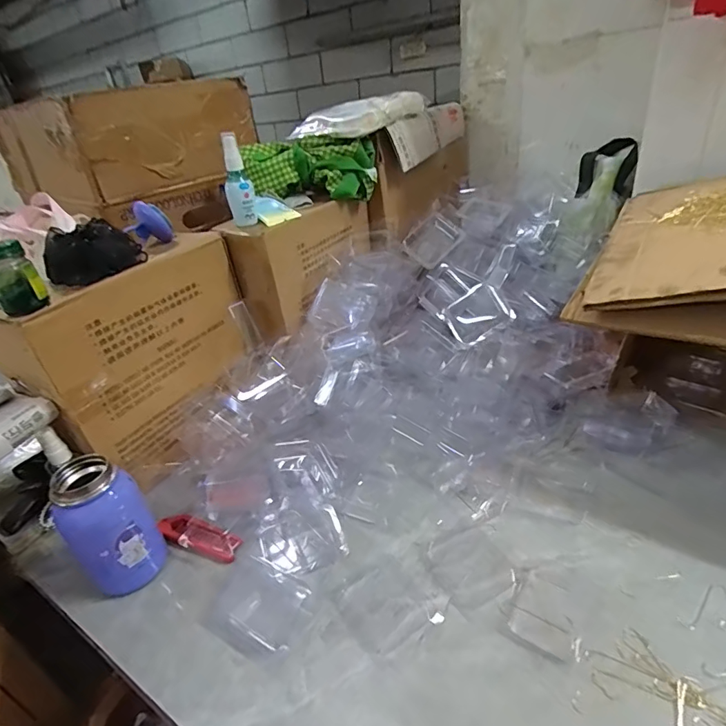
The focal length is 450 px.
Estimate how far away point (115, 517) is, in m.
0.421
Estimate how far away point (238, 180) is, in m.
0.605
